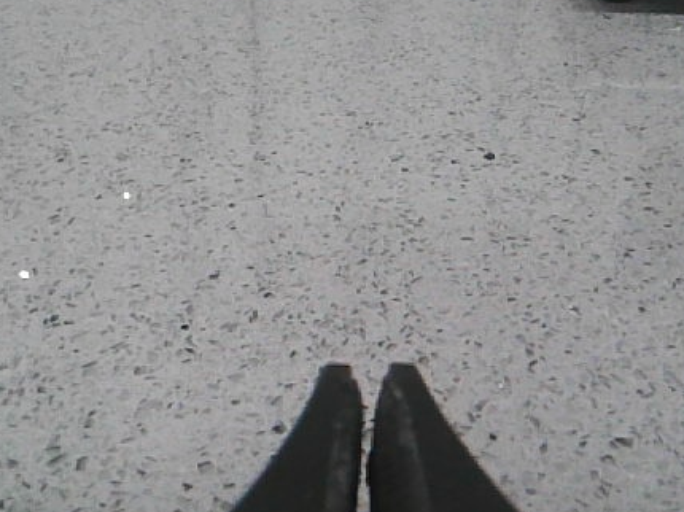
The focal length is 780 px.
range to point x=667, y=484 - 160 mm
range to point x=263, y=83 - 304 mm
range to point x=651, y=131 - 270 mm
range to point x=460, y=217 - 232 mm
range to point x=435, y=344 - 192 mm
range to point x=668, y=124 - 272 mm
